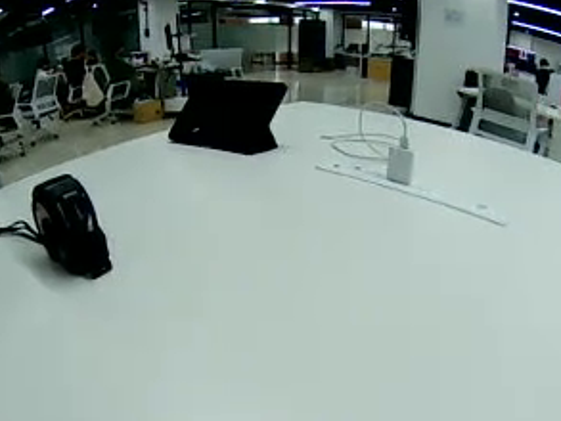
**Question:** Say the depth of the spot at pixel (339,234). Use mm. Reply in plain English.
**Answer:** The distance between the lens and the spot at pixel (339,234) is 428 millimetres.

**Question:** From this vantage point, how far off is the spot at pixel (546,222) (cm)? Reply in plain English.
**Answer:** The spot at pixel (546,222) is at a depth of 50.8 centimetres.

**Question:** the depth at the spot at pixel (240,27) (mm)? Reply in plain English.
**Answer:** Relative to the camera, the spot at pixel (240,27) sits at a depth of 6256 millimetres.

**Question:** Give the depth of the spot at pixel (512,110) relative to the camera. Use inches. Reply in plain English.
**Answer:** The camera is separated from the spot at pixel (512,110) by 103.4 inches.

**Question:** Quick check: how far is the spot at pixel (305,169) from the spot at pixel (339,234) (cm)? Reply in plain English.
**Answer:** Going straight from the spot at pixel (305,169) to the spot at pixel (339,234) covers 22.2 centimetres.

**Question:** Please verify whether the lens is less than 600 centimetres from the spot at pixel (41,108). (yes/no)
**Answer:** Yes

